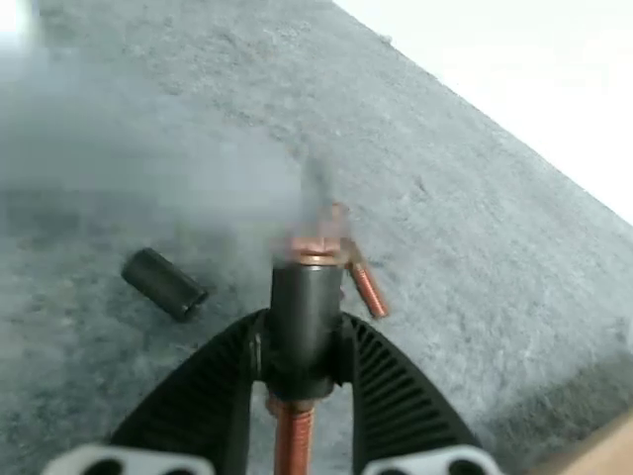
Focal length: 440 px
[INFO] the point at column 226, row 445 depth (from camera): 7.7 centimeters.
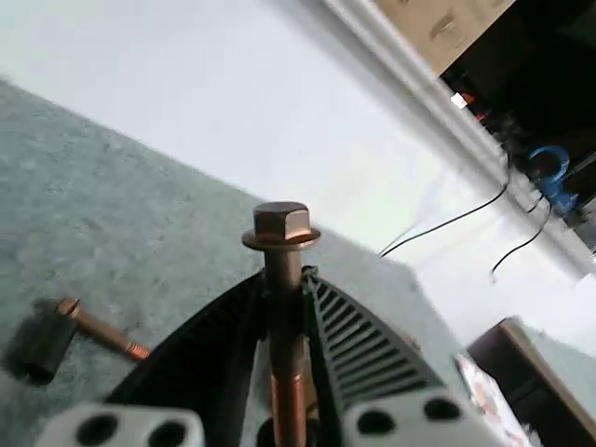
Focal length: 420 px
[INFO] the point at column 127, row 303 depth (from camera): 28.2 centimeters.
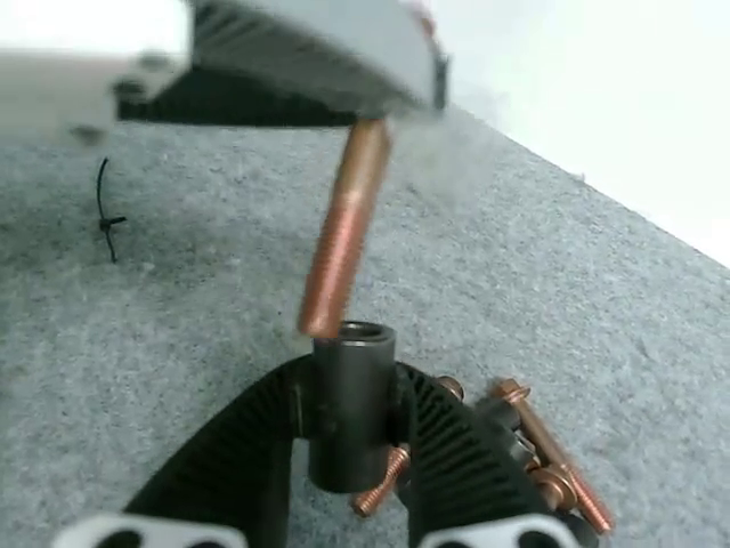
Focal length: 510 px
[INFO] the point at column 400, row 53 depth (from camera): 8.8 centimeters.
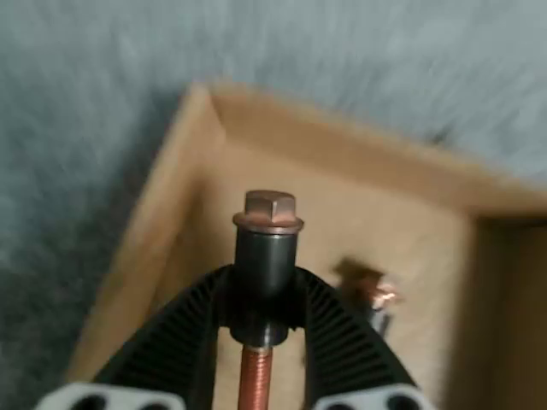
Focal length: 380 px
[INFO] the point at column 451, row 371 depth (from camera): 16.7 centimeters.
